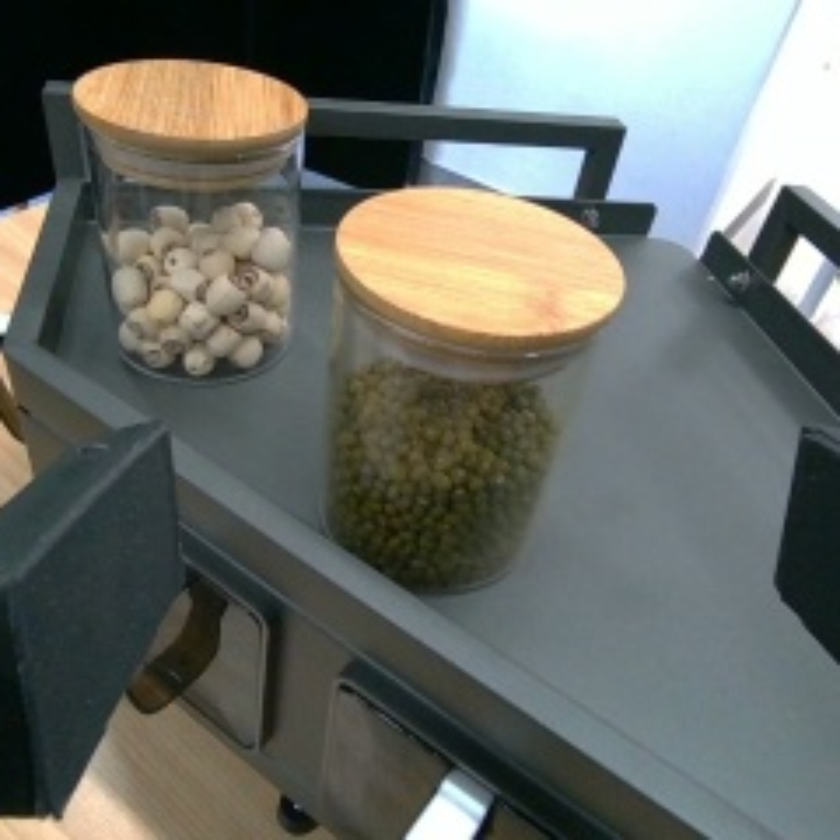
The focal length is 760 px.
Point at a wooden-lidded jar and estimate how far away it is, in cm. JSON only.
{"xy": [481, 285], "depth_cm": 16.3}
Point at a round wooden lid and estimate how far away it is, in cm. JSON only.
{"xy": [187, 110], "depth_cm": 21.3}
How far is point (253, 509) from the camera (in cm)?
19.3
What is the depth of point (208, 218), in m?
0.221
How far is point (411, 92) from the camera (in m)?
1.438
